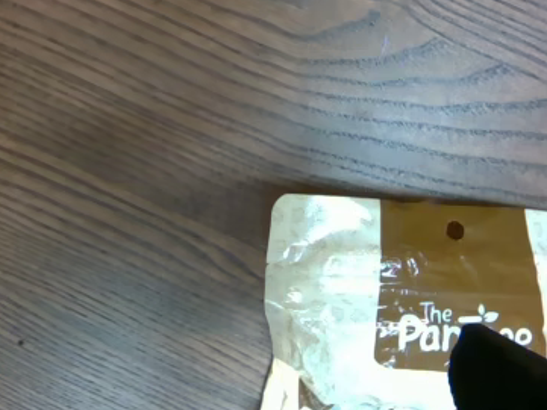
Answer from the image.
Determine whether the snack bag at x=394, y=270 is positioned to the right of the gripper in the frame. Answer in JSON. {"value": true}
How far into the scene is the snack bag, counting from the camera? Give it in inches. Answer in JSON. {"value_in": 7.6}
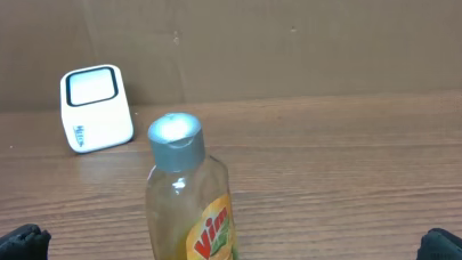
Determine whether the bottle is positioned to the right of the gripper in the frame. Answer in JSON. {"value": false}
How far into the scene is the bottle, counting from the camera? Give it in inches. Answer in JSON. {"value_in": 8.9}
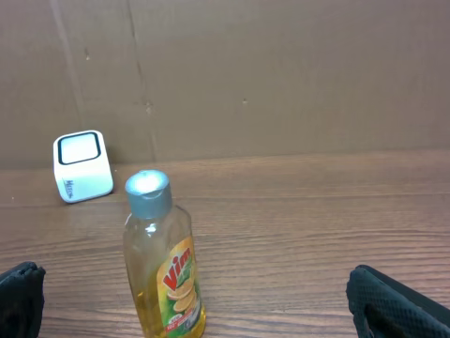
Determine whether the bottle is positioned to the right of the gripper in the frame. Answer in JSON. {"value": false}
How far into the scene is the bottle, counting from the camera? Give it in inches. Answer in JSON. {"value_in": 8.5}
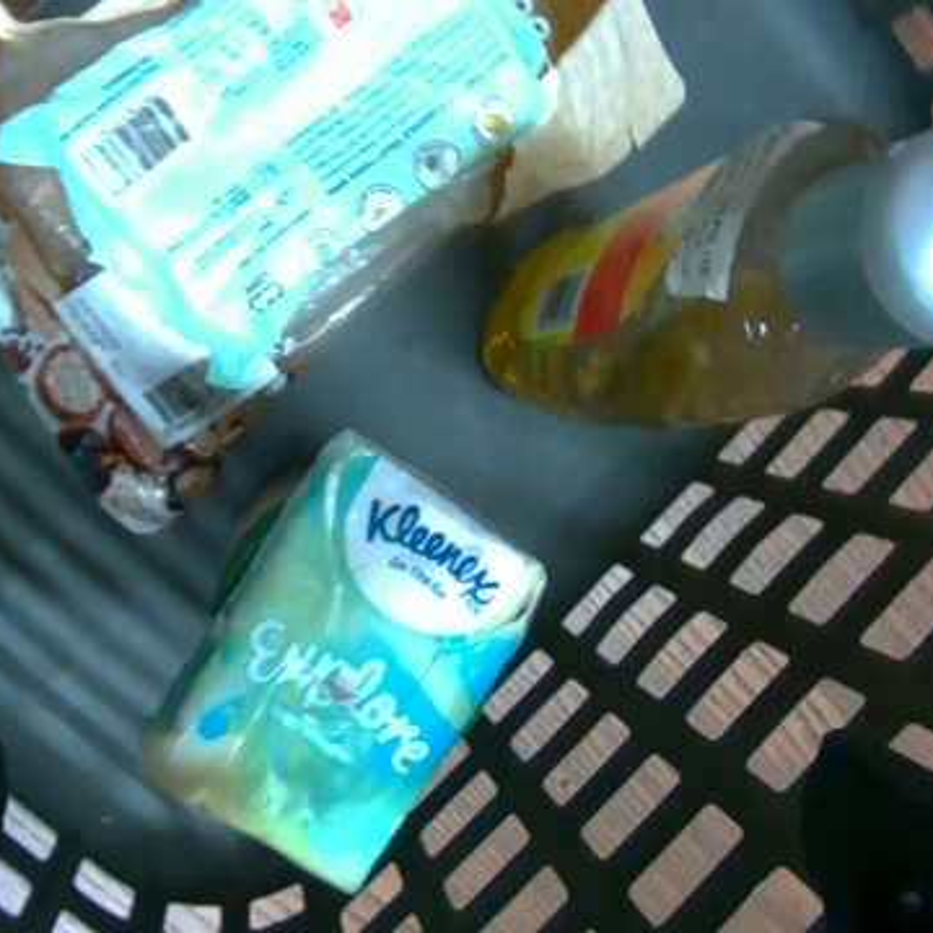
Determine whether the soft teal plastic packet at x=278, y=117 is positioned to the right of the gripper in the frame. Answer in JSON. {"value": false}
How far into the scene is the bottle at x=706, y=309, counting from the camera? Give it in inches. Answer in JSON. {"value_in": 5.8}
